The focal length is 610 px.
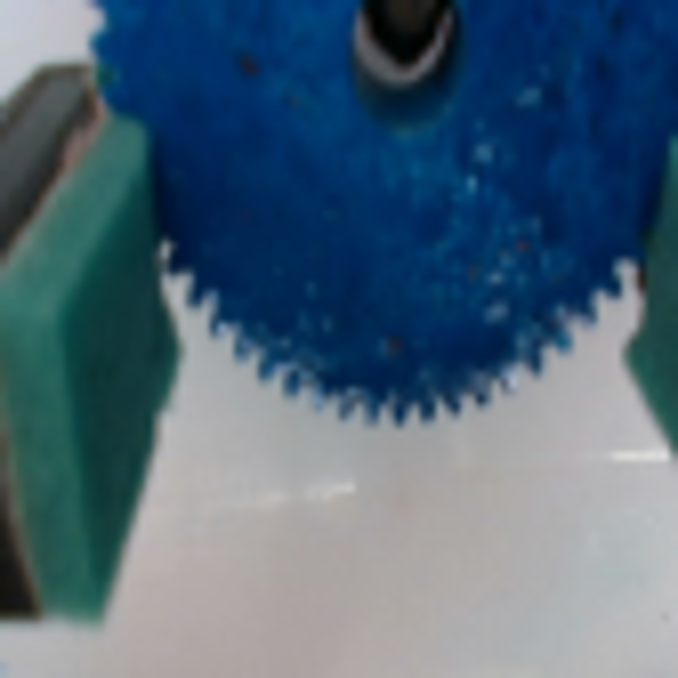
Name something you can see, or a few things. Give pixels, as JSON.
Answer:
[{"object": "blue gear", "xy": [367, 205]}]

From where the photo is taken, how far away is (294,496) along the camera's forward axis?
0.317m

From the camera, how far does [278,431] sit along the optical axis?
11.96 inches

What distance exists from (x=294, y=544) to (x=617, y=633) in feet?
0.741

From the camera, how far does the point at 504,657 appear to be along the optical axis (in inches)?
14.23

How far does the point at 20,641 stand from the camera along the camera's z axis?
1.144 feet

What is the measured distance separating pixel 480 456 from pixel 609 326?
94mm

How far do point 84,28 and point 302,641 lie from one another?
367 mm

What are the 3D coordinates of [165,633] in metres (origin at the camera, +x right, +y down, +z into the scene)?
(-0.109, 0.181, 0.347)

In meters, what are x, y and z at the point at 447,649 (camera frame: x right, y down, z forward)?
(0.066, 0.195, 0.357)

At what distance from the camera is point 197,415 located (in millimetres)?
300

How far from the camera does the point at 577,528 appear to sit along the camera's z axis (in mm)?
331

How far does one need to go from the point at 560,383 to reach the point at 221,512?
19.1cm

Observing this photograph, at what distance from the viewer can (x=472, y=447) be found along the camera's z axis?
31.0 cm

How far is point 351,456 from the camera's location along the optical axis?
0.310 meters
